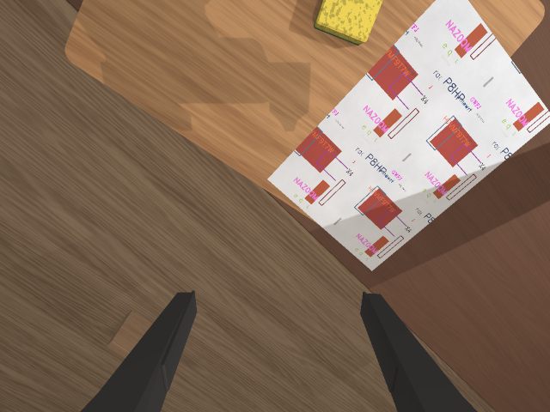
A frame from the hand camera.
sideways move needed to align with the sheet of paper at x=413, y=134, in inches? Right: 6.7 inches
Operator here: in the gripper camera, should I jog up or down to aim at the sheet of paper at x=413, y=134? Up
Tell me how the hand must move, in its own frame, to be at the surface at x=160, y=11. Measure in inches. Left: 5.1 inches, up: 6.9 inches, forward: 10.4 inches
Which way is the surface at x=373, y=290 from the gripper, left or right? Right
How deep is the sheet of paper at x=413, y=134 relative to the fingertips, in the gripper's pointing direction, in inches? 10.5 inches
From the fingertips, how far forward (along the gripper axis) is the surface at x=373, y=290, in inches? 10.5 inches
